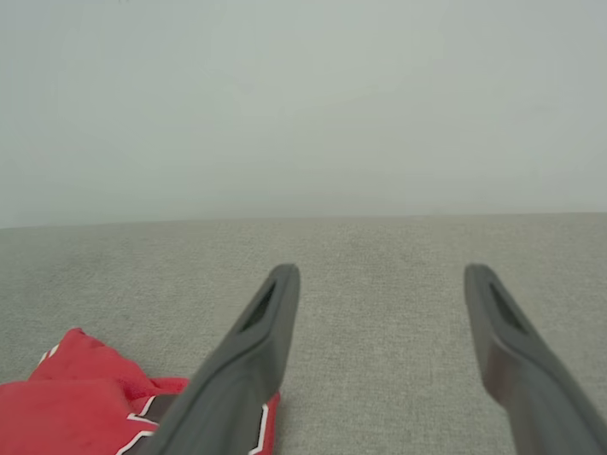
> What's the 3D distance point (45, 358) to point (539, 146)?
0.611 m
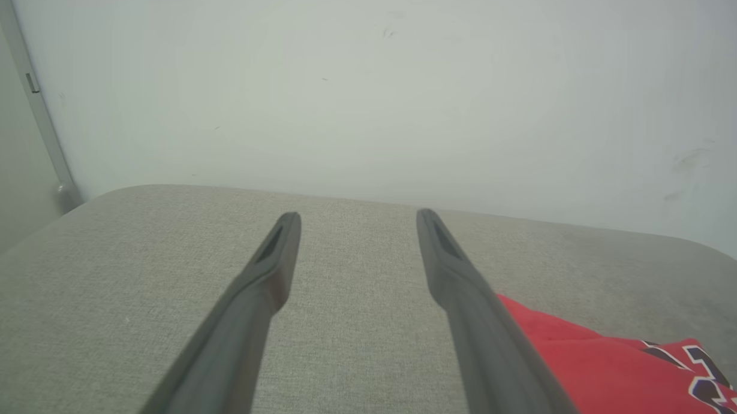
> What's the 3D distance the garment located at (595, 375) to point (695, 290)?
0.304 m
